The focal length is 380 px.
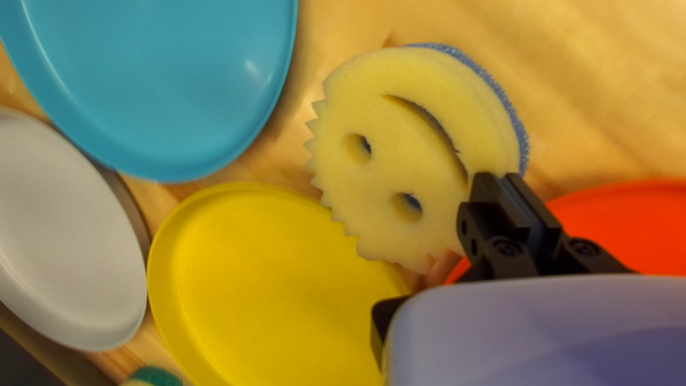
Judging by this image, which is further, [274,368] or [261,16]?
[274,368]

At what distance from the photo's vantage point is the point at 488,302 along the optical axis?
74 millimetres

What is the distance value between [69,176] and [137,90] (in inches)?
4.94

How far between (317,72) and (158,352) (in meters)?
0.353

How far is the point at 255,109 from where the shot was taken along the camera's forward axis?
26.9 cm

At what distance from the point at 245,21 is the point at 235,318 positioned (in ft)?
0.829

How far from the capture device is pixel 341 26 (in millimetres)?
236

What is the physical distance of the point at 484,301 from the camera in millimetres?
75

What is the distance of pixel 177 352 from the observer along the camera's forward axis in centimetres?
36.9

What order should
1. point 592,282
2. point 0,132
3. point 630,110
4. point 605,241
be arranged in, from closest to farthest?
point 592,282
point 630,110
point 605,241
point 0,132

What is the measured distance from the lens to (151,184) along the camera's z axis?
0.332 meters

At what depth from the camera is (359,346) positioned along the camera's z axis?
0.323 m

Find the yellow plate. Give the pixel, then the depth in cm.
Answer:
(265, 279), 32.8 cm

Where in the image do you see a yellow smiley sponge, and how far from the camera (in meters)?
[379,157], 0.174 meters

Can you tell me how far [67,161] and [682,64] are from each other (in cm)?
45.0

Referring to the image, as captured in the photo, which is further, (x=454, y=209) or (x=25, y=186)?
(x=25, y=186)

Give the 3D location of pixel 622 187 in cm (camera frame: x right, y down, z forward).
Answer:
(15.4, -0.8, 20.9)

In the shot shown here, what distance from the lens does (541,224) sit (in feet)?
0.385

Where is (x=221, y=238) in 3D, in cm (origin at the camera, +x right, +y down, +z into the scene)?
(-10.3, 3.1, 32.6)
